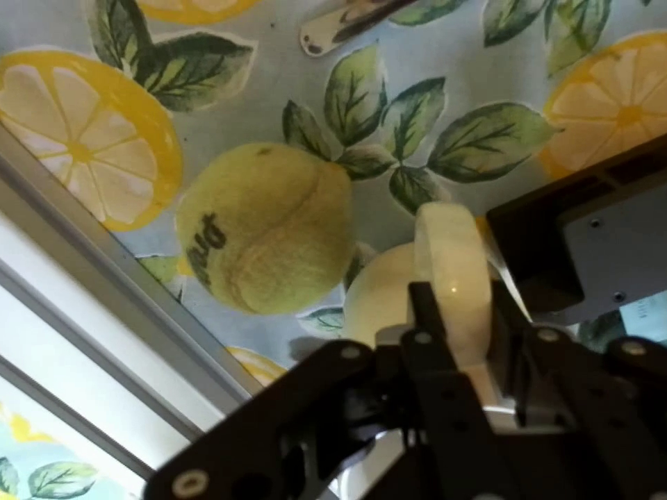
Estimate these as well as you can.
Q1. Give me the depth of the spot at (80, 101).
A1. 20.9 cm

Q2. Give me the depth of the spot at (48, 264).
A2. 20.8 cm

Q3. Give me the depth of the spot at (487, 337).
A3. 15.2 cm

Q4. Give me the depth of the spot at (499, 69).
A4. 19.4 cm

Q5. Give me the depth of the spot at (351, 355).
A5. 11.7 cm

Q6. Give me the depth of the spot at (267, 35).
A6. 19.1 cm

